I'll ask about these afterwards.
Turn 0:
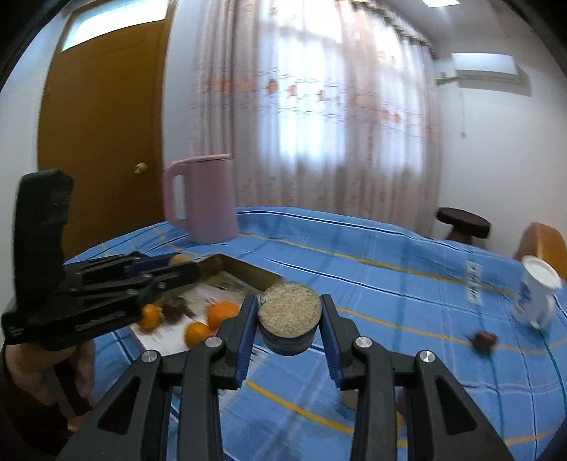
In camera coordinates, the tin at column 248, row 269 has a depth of 334 mm.
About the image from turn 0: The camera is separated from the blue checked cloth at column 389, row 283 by 342 mm.
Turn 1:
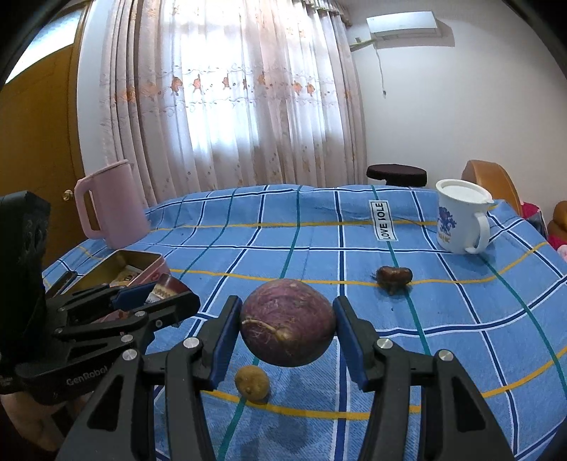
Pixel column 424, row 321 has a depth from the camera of 173 mm.
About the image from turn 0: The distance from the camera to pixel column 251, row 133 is 1030 mm.
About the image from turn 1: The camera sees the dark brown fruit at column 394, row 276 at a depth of 215 mm.
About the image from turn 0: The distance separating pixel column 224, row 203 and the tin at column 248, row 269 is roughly 238 mm.
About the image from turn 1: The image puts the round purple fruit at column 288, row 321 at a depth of 90 mm.
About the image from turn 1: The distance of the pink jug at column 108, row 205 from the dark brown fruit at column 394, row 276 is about 603 mm.
